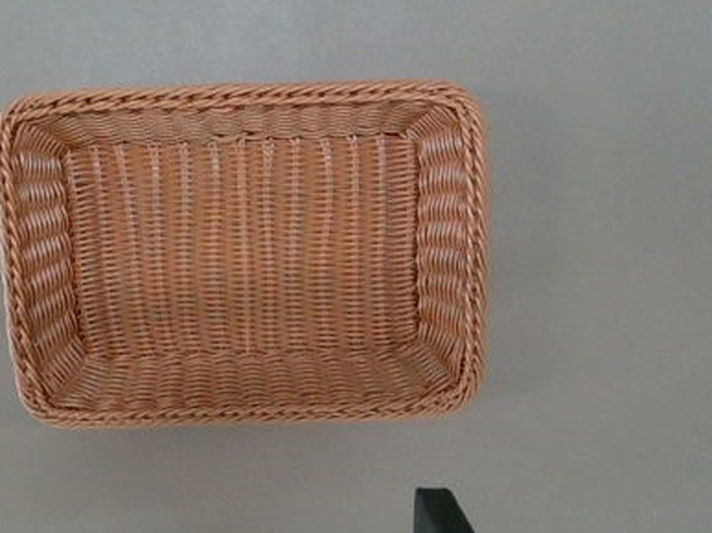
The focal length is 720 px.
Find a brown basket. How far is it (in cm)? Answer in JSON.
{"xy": [230, 254], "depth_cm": 56.5}
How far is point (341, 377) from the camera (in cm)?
54.7
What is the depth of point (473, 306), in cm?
51.0
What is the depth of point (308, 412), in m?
0.516
